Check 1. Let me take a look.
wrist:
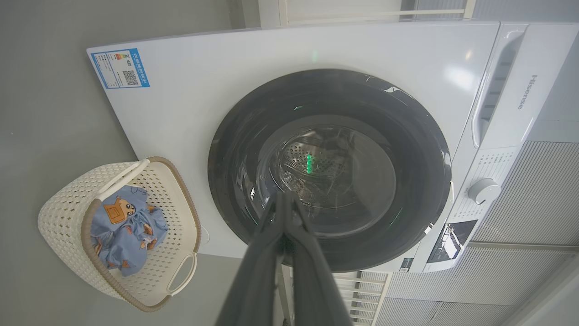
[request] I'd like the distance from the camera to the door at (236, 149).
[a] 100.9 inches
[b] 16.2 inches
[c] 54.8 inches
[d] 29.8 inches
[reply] [b] 16.2 inches
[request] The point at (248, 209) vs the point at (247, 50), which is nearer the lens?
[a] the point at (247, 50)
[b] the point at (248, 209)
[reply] [a] the point at (247, 50)
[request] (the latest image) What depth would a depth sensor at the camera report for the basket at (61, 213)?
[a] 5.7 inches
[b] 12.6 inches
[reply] [b] 12.6 inches
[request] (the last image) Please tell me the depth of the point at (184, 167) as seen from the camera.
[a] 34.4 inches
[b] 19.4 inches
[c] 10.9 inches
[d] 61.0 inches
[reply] [b] 19.4 inches
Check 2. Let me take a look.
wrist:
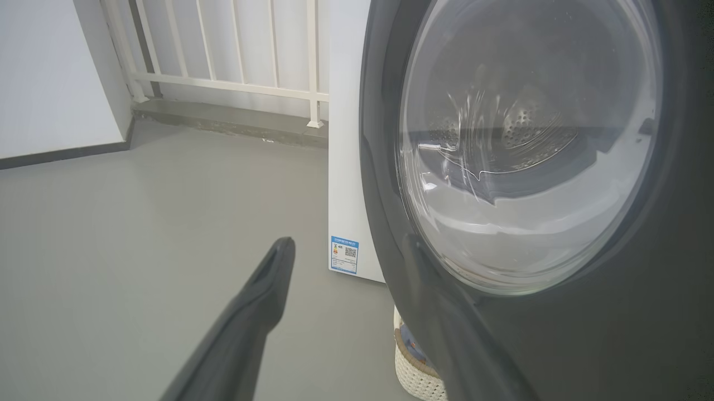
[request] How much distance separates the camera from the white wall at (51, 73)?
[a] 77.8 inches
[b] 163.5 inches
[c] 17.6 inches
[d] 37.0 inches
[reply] [d] 37.0 inches
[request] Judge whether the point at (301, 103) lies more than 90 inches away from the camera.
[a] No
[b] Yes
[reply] [a] No
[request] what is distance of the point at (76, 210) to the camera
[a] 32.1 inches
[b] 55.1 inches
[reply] [a] 32.1 inches
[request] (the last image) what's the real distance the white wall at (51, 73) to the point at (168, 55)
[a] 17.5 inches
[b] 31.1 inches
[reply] [a] 17.5 inches
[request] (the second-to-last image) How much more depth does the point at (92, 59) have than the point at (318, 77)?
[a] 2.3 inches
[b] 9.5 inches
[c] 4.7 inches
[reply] [a] 2.3 inches
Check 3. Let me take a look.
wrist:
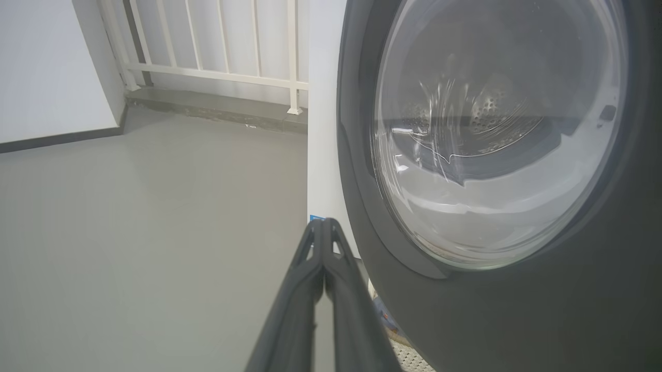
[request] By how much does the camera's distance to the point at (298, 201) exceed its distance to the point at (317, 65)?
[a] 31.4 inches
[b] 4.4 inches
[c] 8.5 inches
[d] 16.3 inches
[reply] [d] 16.3 inches
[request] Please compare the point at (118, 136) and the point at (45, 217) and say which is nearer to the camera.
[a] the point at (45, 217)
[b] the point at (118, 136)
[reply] [a] the point at (45, 217)
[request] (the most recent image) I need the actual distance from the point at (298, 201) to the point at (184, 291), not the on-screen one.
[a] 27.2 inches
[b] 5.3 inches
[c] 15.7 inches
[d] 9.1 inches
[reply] [c] 15.7 inches
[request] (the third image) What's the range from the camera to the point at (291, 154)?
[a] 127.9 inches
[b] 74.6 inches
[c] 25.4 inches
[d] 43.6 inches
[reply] [d] 43.6 inches
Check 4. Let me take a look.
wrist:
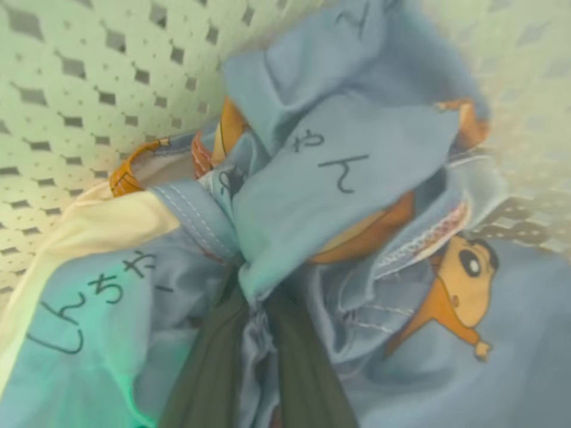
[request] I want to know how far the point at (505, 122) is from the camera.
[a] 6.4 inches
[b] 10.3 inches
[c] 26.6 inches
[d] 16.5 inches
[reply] [a] 6.4 inches
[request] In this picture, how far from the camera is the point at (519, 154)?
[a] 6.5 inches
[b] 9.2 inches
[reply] [a] 6.5 inches
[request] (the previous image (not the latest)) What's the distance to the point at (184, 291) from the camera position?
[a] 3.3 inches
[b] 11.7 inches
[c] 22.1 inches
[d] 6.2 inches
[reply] [c] 22.1 inches
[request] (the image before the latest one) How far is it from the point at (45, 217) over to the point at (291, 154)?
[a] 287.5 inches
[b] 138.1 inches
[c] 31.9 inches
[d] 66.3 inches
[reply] [c] 31.9 inches
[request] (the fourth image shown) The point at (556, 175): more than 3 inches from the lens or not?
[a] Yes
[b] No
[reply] [a] Yes
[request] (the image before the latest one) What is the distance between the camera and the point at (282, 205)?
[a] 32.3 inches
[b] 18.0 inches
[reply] [a] 32.3 inches
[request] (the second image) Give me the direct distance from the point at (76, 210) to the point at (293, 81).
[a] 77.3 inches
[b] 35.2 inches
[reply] [b] 35.2 inches
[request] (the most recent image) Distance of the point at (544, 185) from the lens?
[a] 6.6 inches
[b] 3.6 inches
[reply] [a] 6.6 inches
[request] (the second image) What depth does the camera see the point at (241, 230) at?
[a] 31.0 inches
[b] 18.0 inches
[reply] [a] 31.0 inches
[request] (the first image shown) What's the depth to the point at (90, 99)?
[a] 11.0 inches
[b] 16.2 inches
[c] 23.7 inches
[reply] [b] 16.2 inches
